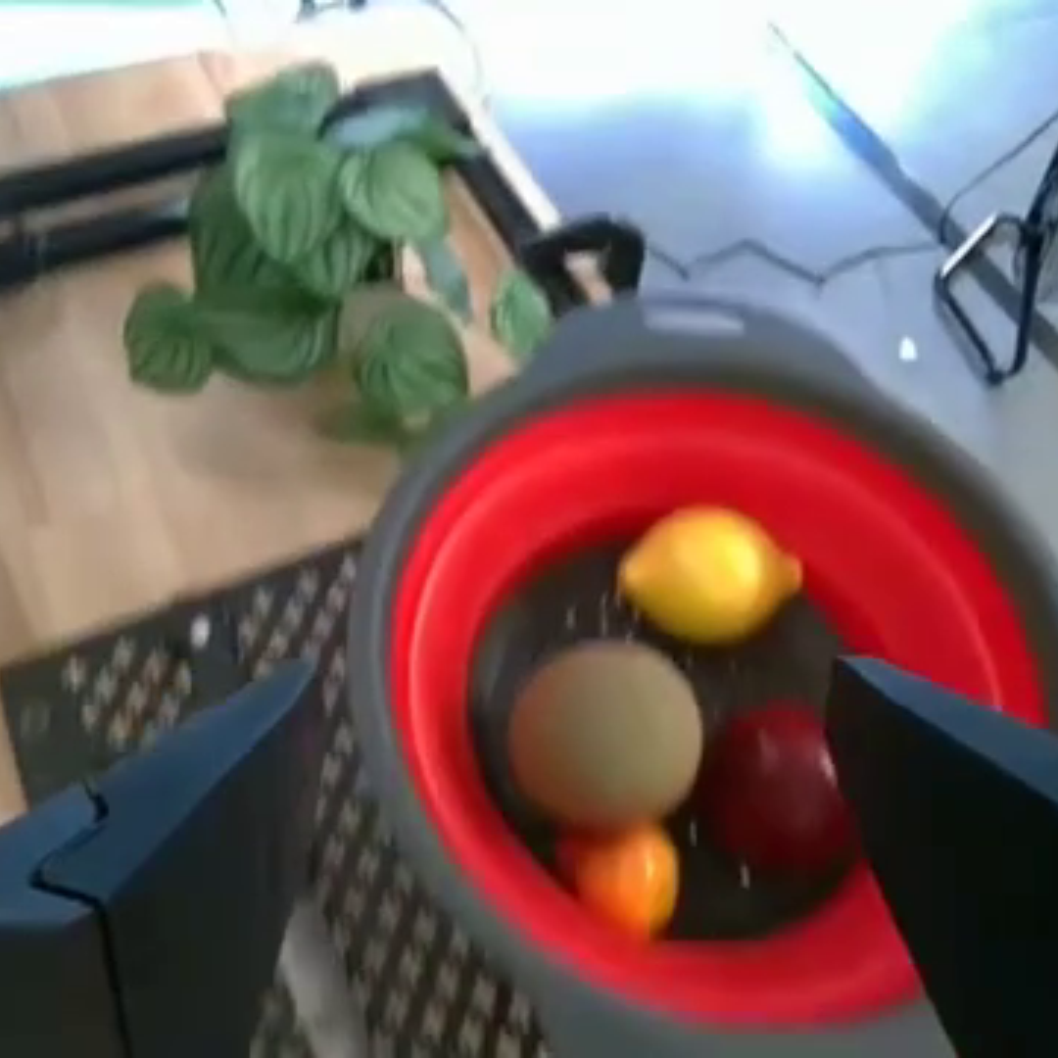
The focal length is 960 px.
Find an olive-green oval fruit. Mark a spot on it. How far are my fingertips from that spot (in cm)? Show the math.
Where the fingertips would meet: pixel (596, 690), depth ≈ 10.9 cm
Olive-green oval fruit: pixel (606, 715), depth ≈ 25.2 cm
Forward = object depth - fingertip depth = 25.2 - 10.9 = 14.3 cm
Right of the fingertips ≈ 1.7 cm
Down from the fingertips ≈ 3.1 cm
Distance = √(forward² + right² + down²) = √(14.3² + 1.7² + 3.1²) = 14.7 cm
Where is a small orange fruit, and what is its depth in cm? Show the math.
Position in the image: (624, 865)
Edges: (577, 892), (678, 876)
Size in the image = √((678 - 577)² + (892 - 876)²) = 102 px
Actual size ≈ 2.8 cm
Depth = focal length · actual size / size in the image = 960 · 2.8 / 102 = 26.4 cm
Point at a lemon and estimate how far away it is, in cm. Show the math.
Position in the image: (709, 574)
Edges: (655, 523), (757, 624)
Size in the image = √((757 - 655)² + (624 - 523)²) = 144 px
Actual size ≈ 4.6 cm
Depth = focal length · actual size / size in the image = 960 · 4.6 / 144 = 30.7 cm
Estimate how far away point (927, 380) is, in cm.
174.6
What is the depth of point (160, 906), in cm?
6.5
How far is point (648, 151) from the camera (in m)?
2.01
